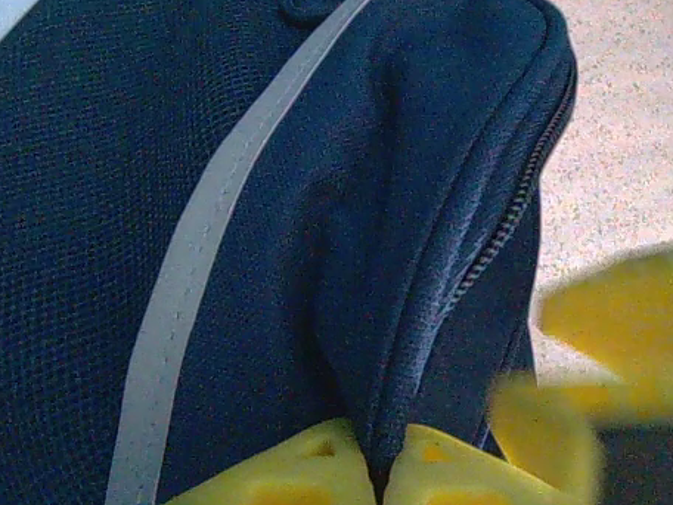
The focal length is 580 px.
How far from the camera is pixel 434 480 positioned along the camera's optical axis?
0.07 metres

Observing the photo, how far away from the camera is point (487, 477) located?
0.07 m

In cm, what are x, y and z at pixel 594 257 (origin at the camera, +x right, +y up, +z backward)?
(17.7, -0.4, -38.4)

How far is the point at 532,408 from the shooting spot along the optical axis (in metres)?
0.13

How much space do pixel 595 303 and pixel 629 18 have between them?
14.06 inches

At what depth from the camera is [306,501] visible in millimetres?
71

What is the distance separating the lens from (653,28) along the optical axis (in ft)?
1.48

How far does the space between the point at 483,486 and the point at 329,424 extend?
27 millimetres

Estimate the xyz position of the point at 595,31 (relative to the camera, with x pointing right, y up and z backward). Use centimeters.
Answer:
(19.6, 16.7, -42.0)

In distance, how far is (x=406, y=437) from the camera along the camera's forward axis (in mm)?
83

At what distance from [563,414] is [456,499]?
0.203ft

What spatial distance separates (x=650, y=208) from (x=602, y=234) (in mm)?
60

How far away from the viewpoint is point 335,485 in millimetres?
71

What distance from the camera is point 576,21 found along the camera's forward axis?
1.350 feet

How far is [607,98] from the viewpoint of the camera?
414 mm

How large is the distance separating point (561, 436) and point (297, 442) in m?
0.07

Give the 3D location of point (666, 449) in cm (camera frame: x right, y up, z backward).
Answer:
(6.2, -3.7, -10.5)

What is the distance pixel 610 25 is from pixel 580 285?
0.33 m
